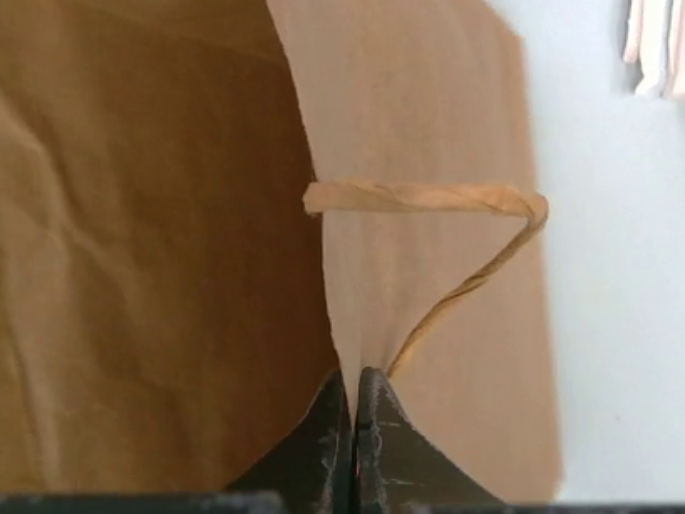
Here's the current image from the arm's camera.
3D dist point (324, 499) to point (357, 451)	2.1 cm
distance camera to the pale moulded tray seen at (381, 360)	no pale moulded tray visible
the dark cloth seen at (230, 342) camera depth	not in frame
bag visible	yes
